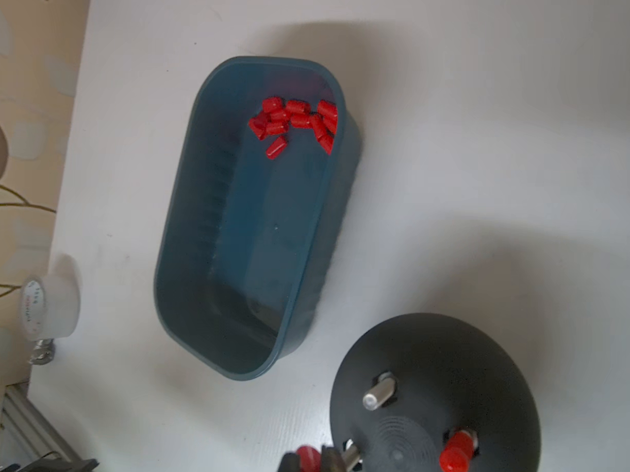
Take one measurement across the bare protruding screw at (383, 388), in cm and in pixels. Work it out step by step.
Actual size ≈ 2.0 cm
Edges: (367, 409), (393, 376)
Size in the image = sqrt((393 - 367)^2 + (409 - 376)^2) = 42 px
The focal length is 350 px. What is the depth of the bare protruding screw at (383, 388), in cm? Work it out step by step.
Distance = focal length * actual size / size in the image = 350 * 2.0 / 42 = 16.7 cm
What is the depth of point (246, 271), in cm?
37.3
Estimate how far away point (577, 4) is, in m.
0.23
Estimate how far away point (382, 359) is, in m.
0.19
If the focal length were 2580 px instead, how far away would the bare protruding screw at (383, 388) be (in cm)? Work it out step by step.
Distance = focal length * actual size / size in the image = 2580 * 2.0 / 42 = 122.9 cm
